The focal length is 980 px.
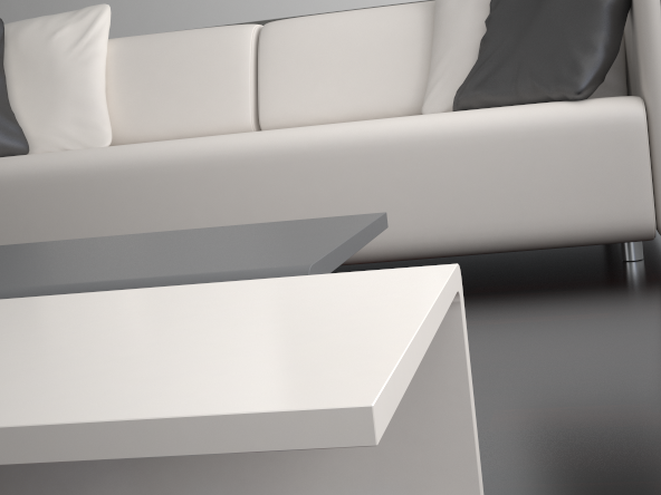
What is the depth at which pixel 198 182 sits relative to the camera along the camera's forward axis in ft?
7.61

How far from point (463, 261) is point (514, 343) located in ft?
2.80

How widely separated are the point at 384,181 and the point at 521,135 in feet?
1.07

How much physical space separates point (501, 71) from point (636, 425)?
1.36 meters

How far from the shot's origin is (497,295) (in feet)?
6.65

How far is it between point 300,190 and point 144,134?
0.84m

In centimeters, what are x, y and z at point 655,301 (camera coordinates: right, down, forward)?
(61, 10, 180)

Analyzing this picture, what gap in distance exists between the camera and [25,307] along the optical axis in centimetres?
68

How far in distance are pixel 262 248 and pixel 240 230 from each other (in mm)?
150

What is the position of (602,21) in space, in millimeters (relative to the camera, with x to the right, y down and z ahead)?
(613, -509, 2144)

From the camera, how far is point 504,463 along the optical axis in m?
1.14

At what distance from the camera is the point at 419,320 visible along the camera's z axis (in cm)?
49

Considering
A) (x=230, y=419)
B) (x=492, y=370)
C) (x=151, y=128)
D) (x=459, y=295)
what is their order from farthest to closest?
(x=151, y=128) → (x=492, y=370) → (x=459, y=295) → (x=230, y=419)

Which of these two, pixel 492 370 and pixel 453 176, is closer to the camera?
pixel 492 370

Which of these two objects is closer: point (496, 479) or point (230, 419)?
point (230, 419)

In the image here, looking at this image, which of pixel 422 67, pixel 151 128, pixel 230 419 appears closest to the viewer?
pixel 230 419

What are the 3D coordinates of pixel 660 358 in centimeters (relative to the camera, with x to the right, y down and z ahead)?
(49, 17, 145)

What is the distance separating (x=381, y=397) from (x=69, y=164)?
6.97 feet

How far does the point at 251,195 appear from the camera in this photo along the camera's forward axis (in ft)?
7.53

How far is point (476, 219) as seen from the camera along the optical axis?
218 cm

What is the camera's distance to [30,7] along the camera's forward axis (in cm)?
504

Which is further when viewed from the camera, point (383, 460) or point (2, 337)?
point (383, 460)

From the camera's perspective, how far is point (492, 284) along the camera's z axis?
2.15 m
